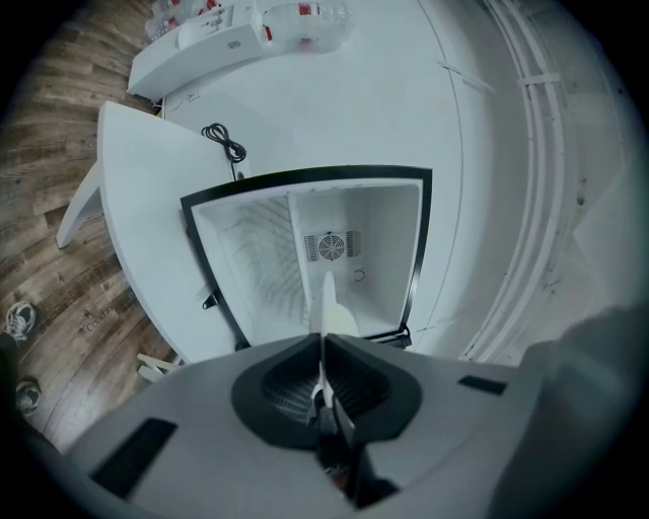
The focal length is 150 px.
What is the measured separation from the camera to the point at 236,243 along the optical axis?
1.155 feet

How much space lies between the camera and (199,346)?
0.229 m

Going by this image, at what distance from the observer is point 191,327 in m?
0.222

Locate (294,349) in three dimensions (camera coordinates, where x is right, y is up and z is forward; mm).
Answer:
(-17, -53, 82)

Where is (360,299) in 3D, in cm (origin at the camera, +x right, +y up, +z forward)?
(12.4, -13.7, 49.3)

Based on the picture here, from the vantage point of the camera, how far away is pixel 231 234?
33.2cm

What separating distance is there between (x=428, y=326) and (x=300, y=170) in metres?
2.003

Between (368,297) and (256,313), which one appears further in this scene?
(368,297)

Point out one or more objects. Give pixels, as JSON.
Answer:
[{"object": "plate", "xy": [330, 308]}]

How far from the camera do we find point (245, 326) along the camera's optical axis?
345 mm

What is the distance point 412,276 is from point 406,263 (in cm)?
3.2

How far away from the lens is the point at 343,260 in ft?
1.660

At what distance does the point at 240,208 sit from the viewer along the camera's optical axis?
384 millimetres

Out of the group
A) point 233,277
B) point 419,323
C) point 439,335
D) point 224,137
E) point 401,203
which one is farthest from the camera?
point 439,335

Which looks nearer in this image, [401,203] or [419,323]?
[401,203]

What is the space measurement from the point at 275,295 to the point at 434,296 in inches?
57.72

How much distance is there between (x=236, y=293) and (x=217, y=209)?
19.3 cm

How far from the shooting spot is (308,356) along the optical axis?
0.297 feet
